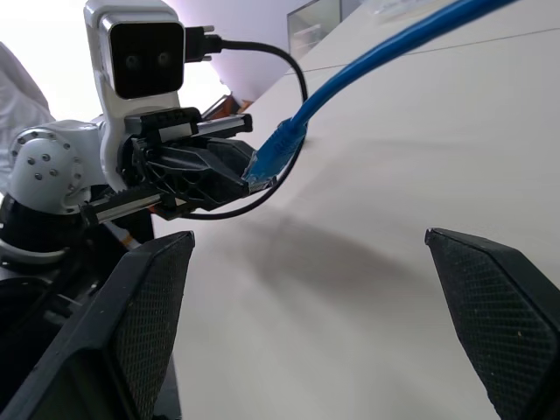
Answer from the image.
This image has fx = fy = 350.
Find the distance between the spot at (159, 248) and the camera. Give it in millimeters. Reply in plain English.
Looks like 80 mm.
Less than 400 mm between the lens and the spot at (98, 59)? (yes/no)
yes
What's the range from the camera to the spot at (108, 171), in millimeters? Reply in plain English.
Roughly 206 mm.
